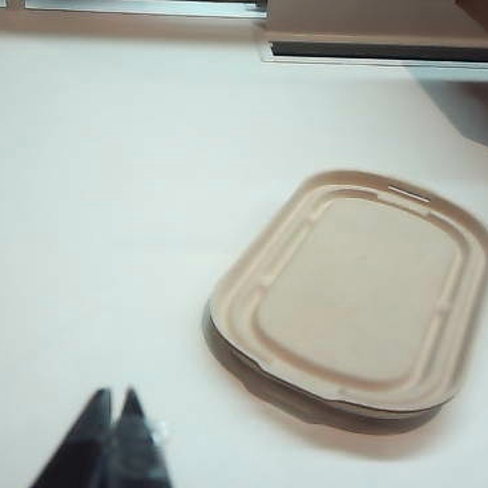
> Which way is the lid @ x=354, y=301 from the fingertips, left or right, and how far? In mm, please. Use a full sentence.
The horizontal offset in the image from the tool tip to the lid @ x=354, y=301 is 103 mm to the right.
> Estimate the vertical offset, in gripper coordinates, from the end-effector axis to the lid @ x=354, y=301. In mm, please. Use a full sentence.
The TCP, moving up or down in the gripper's own frame to center on the lid @ x=354, y=301, needs to go 140 mm down.
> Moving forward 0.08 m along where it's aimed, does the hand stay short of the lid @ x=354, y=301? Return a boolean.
True
